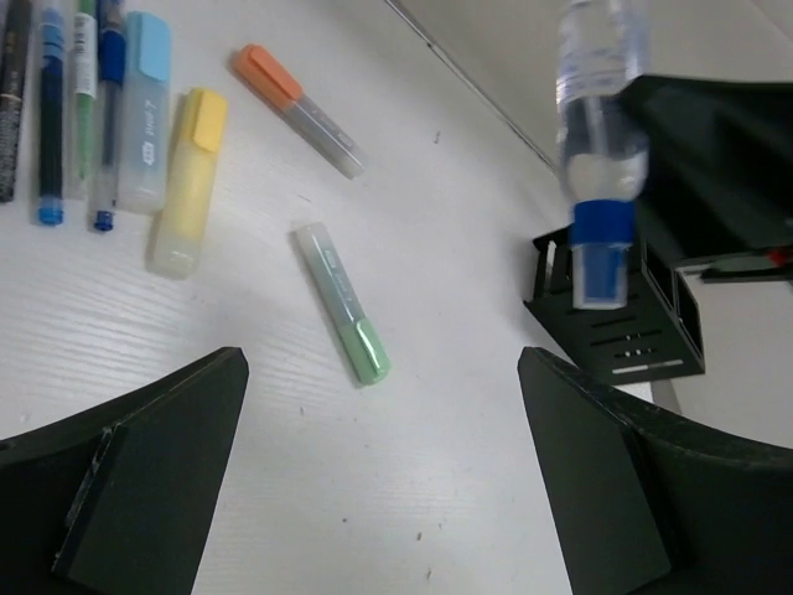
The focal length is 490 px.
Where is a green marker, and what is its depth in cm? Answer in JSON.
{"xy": [83, 166], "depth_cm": 23.5}
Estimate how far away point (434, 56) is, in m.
0.534
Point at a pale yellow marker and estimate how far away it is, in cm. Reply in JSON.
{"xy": [191, 180], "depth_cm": 26.8}
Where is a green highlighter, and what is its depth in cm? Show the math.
Position in the image: (364, 350)
Opposite edges: (307, 226), (379, 381)
Apparent size = √((379 - 307)² + (381 - 226)²) = 171 px
True size ≈ 11.5 cm
Distance = focal length × true size / apparent size = 490 × 11.5 / 171 = 33.0 cm
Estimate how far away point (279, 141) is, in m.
0.338
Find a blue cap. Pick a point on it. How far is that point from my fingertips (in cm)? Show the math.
Where the fingertips would meet: at (380, 357), depth ≈ 14.9 cm
Blue cap: at (146, 30), depth ≈ 26.6 cm
Forward = object depth - fingertip depth = 26.6 - 14.9 = 11.7 cm
Right of the fingertips ≈ -13.5 cm
Down from the fingertips ≈ -16.8 cm
Distance = √(forward² + right² + down²) = √(11.7² + (-13.5)² + (-16.8)²) = 24.5 cm
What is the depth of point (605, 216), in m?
0.182
